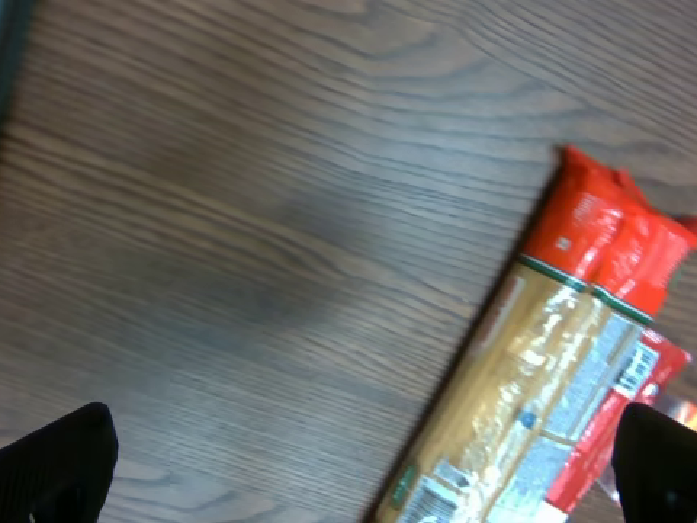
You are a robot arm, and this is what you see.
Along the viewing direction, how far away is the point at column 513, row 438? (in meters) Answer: 0.258 meters
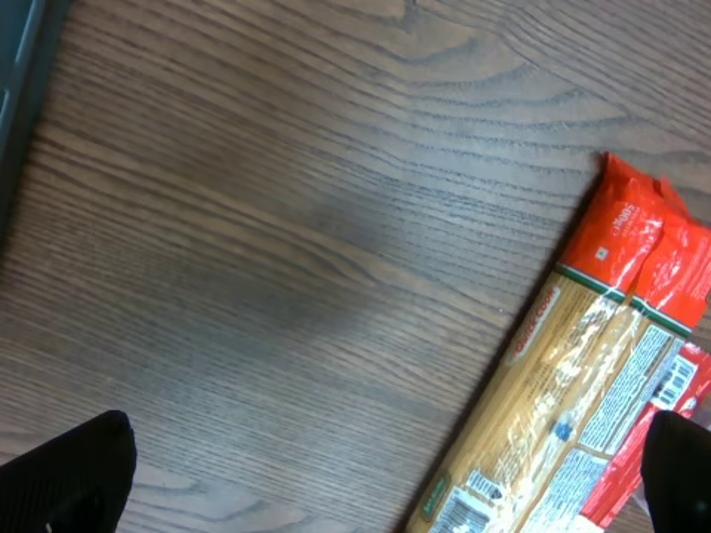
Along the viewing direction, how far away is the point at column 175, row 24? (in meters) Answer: 0.236 meters
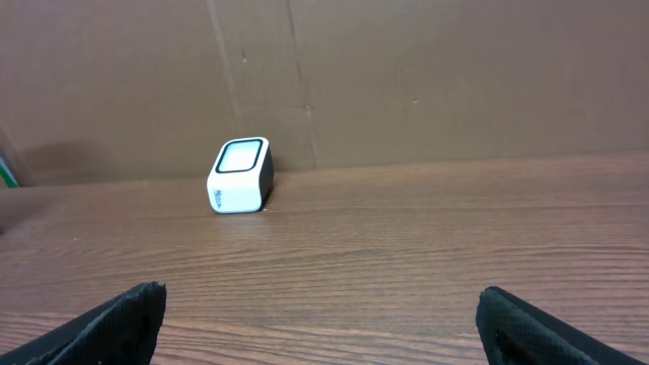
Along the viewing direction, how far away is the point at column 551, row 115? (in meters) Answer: 0.528 meters
